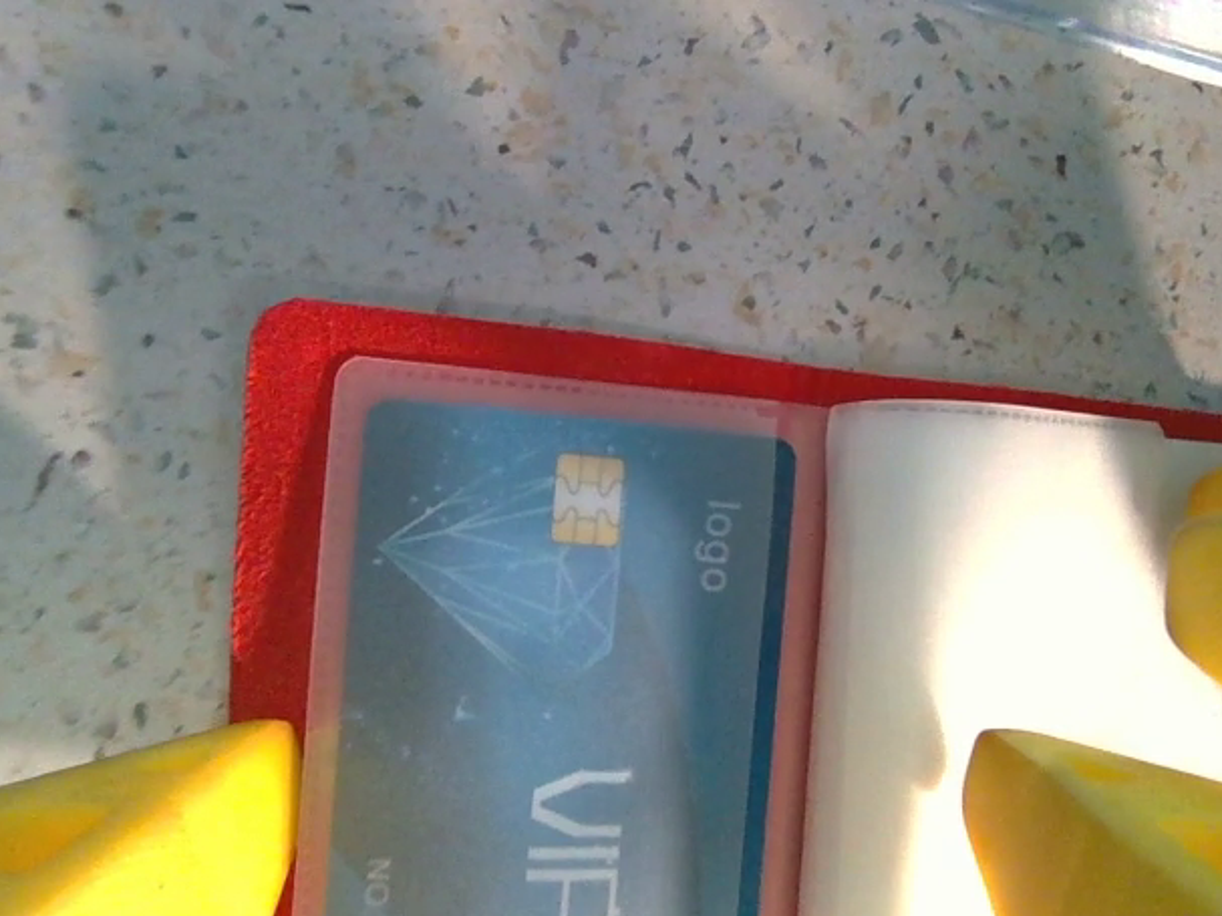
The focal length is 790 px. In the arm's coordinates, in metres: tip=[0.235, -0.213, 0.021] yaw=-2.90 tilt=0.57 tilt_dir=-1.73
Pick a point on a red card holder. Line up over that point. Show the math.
Red card holder: at (278, 504)
Spot straight below the gripper: (616, 751)
Offset right in the image: about -0.043 m
Offset up in the image: about 0.032 m
Image right, in the arm's axes = (cos(yaw), sin(yaw)) = (cos(-2.90), sin(-2.90)) = (-0.971, -0.239)
Image up, in the arm's axes = (-sin(yaw), cos(yaw)) = (0.239, -0.971)
Move = offset right * image right + offset up * image up = -0.043 * (-0.971, -0.239) + 0.032 * (0.239, -0.971) = (0.049, -0.021) m
Goal = tip + move = (0.235, -0.213) + (0.049, -0.021) = (0.284, -0.234) m
Length of the move = sqrt(0.049^2 + (-0.021)^2) = 0.053 m
Lined up before moving (within 0.02 m)? 0.053 >= 0.02, so no
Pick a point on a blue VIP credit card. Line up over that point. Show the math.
Blue VIP credit card: at (560, 665)
Spot straight below the gripper: (616, 751)
Offset right in the image: about -0.007 m
Offset up in the image: about 0.012 m
Image right, in the arm's axes = (cos(yaw), sin(yaw)) = (cos(-2.90), sin(-2.90)) = (-0.971, -0.239)
Image up, in the arm's axes = (-sin(yaw), cos(yaw)) = (0.239, -0.971)
Move = offset right * image right + offset up * image up = -0.007 * (-0.971, -0.239) + 0.012 * (0.239, -0.971) = (0.010, -0.010) m
Goal = tip + move = (0.235, -0.213) + (0.010, -0.010) = (0.245, -0.223) m
Length of the move = sqrt(0.010^2 + (-0.010)^2) = 0.014 m
Lined up before moving (within 0.02 m)? 0.014 < 0.02, so yes
